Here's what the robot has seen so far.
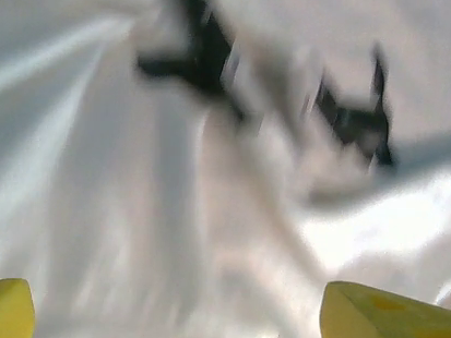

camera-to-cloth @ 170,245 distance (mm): 188
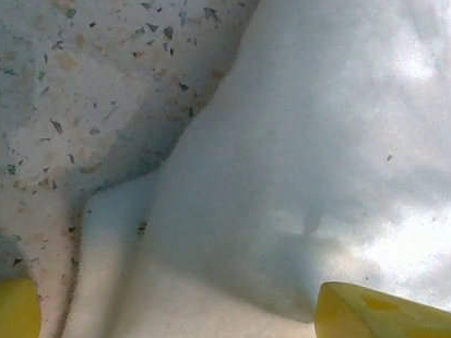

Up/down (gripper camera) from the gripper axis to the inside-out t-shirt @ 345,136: up
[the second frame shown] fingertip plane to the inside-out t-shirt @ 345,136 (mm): 49
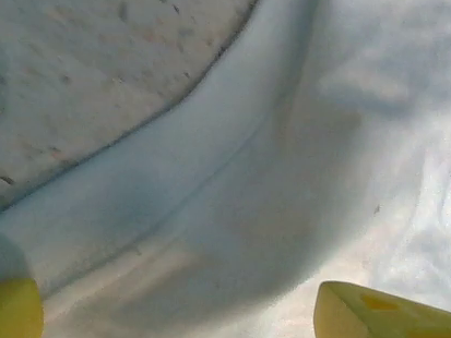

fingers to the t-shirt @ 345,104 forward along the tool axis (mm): 59
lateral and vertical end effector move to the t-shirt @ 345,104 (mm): 53 to the right / 24 up
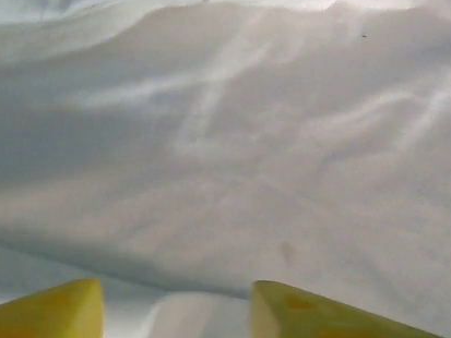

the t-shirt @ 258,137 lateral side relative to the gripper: right
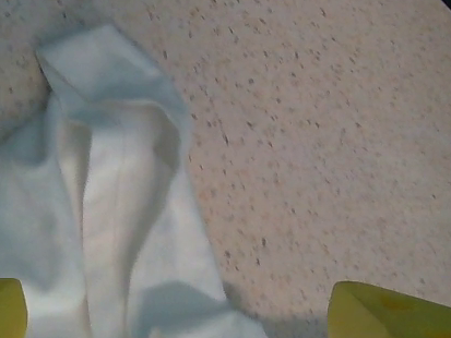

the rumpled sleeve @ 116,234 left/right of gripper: left
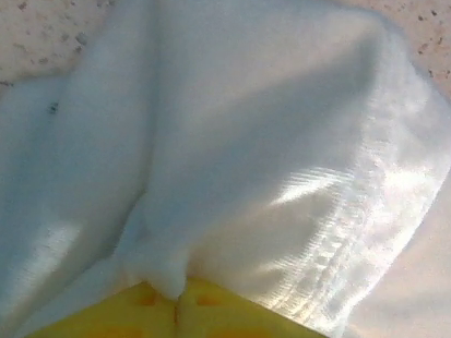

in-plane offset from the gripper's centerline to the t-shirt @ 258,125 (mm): 18 to the right / 34 up
